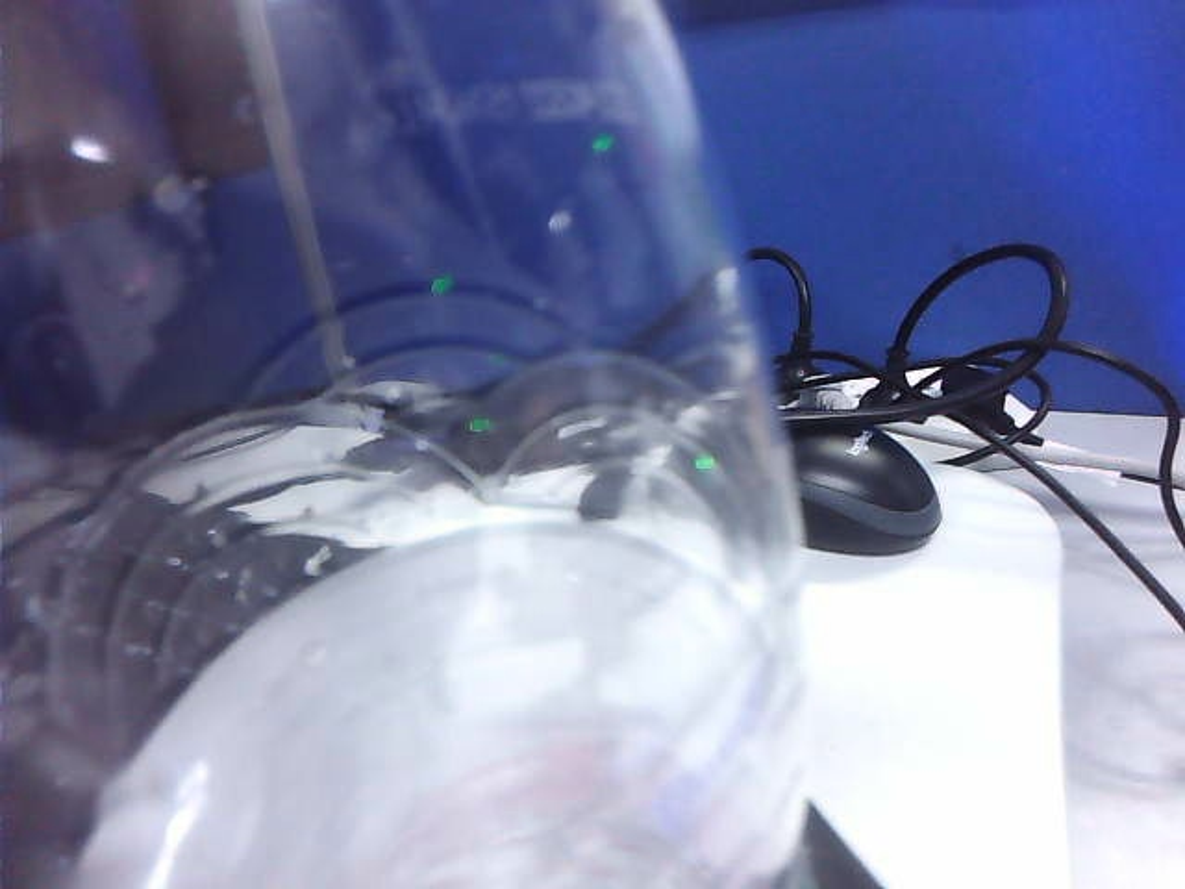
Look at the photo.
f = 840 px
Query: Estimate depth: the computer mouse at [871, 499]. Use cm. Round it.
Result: About 28cm.
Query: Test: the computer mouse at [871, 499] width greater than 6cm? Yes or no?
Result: no
